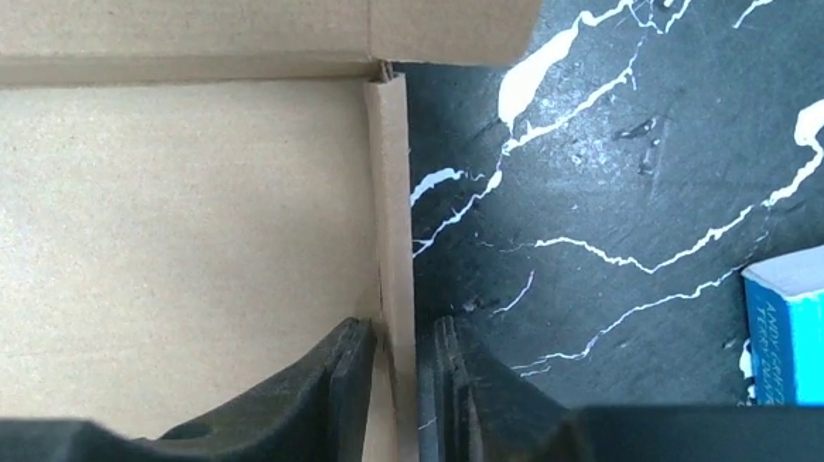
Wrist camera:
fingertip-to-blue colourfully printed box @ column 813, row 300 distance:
9.9 cm
